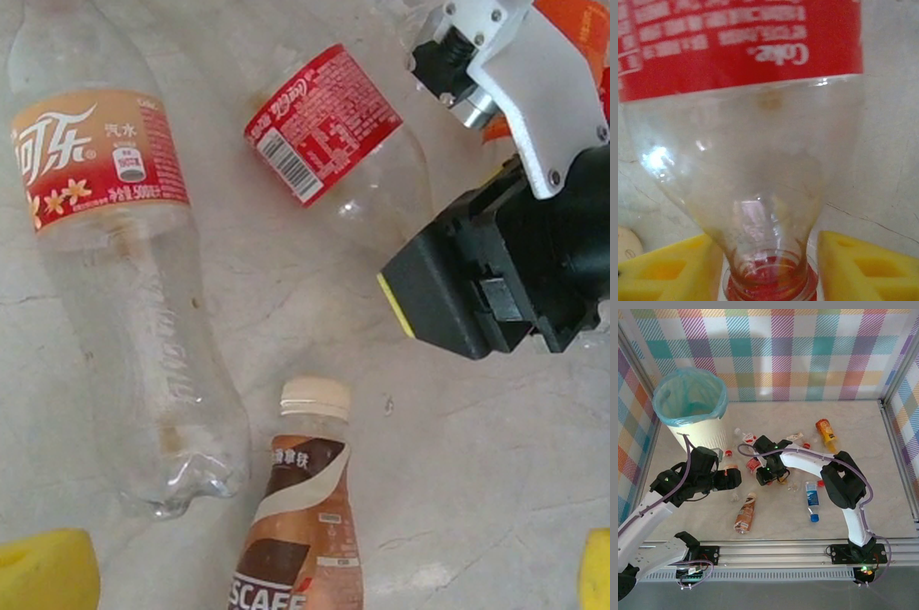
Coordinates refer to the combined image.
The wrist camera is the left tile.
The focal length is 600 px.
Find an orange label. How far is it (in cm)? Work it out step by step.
Location: (99, 158)
Opposite edges: (19, 168), (172, 139)
Span in pixels = sqrt((172 - 19)^2 + (168 - 139)^2) = 156 px
Physical span ≈ 5.8 cm
Distance = focal length * physical span / span in pixels = 600 * 5.8 / 156 = 22.3 cm
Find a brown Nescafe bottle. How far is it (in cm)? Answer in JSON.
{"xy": [298, 563], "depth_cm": 24.4}
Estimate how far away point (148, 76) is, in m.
0.24
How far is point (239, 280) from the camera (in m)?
0.30
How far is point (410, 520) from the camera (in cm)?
32.0
